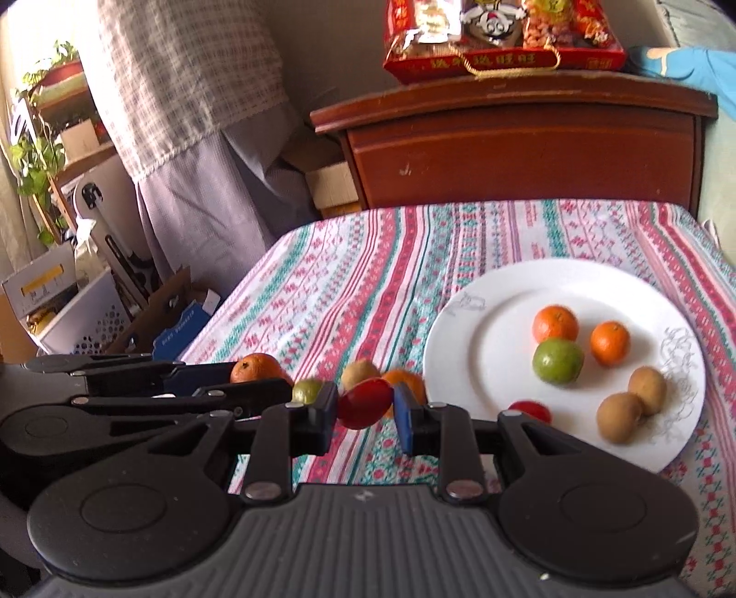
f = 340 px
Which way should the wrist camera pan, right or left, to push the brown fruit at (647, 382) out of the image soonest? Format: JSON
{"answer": "left"}

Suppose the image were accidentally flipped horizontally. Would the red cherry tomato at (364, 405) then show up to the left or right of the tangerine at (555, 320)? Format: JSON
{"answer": "right"}

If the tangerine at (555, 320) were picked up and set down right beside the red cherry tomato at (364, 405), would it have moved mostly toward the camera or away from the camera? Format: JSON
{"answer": "toward the camera"}

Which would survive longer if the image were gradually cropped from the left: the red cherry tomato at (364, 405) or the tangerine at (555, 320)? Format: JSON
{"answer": "the tangerine"}

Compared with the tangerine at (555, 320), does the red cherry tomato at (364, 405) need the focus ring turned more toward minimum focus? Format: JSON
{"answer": "yes"}

